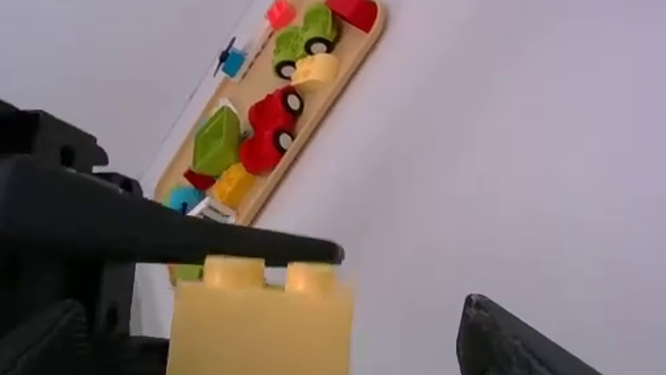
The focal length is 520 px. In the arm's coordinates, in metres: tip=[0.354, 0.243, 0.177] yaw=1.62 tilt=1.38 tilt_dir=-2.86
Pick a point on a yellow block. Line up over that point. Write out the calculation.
Yellow block: pixel (259, 349)
Spot straight below the gripper: (271, 326)
Gap right in the image ≈ 0.000 m
Gap up in the image ≈ -0.004 m
Image right, in the arm's axes = (cos(yaw), sin(yaw)) = (cos(1.62), sin(1.62)) = (-0.049, 0.999)
Image up, in the arm's axes = (-sin(yaw), cos(yaw)) = (-0.999, -0.049)
Move = gap right · image right + gap up · image up = 0.000 · (-0.049, 0.999) + (-0.004) · (-0.999, -0.049) = (0.004, 0.000) m
Target = tip + move = (0.354, 0.243) + (0.004, 0.000) = (0.358, 0.243) m
Length of the move = √(0.004² + 0.000²) = 0.004 m
Already lined up (within 0.02 m)? 0.004 < 0.02, so yes
